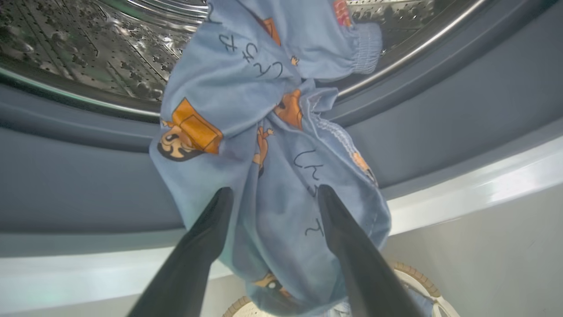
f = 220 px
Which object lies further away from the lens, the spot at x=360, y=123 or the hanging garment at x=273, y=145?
the spot at x=360, y=123
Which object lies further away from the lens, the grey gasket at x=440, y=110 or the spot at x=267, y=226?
the grey gasket at x=440, y=110
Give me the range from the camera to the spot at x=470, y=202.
16.3 centimetres
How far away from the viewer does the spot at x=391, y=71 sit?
15.5 centimetres
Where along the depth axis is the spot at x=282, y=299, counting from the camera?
10.2 centimetres
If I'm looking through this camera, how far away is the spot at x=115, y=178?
10.7 centimetres
